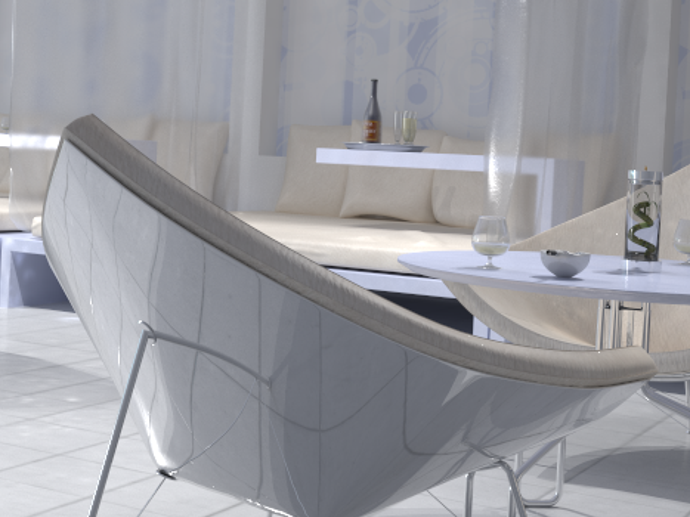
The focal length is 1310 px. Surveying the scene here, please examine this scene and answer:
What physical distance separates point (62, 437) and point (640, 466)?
1410mm

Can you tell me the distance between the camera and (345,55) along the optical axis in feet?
23.7

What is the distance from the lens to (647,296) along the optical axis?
207 centimetres

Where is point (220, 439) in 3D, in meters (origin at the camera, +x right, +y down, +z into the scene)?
(-0.17, 0.25, 1.83)

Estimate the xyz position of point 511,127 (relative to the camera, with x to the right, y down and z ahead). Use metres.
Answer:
(0.58, -0.46, 4.62)

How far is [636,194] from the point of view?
2463mm

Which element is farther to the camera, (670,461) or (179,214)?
(670,461)

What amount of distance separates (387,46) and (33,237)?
2411 millimetres

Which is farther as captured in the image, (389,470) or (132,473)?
(132,473)

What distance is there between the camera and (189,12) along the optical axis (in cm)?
673

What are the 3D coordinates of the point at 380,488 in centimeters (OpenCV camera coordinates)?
(5, 30, 178)

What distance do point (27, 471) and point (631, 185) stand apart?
1.41 m

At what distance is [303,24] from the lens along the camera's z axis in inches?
289

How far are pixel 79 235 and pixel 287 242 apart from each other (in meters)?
3.17

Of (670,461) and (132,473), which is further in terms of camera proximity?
(670,461)

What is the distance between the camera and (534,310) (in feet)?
11.3

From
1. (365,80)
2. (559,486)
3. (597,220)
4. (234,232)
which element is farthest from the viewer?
(365,80)

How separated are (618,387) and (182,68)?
201 inches

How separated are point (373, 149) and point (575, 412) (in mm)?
3947

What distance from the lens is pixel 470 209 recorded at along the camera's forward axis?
21.1 feet

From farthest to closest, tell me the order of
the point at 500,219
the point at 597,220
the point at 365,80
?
1. the point at 365,80
2. the point at 597,220
3. the point at 500,219

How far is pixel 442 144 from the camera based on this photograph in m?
6.68

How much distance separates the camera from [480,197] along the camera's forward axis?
645cm
